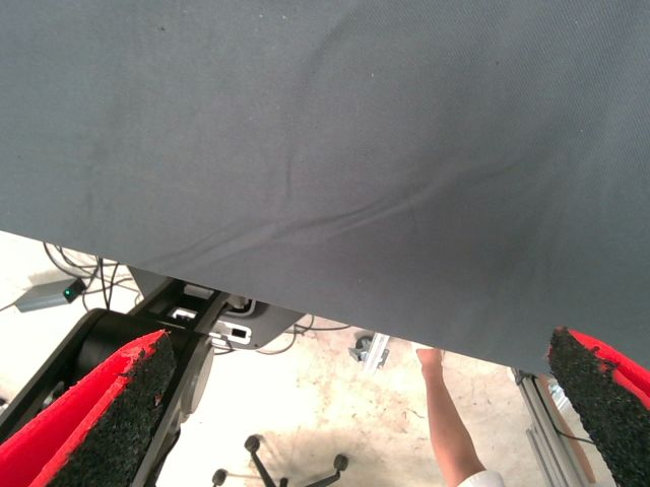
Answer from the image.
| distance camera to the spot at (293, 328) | 151.6 cm |
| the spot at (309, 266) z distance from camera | 25.5 cm |
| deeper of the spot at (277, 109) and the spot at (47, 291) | the spot at (47, 291) |
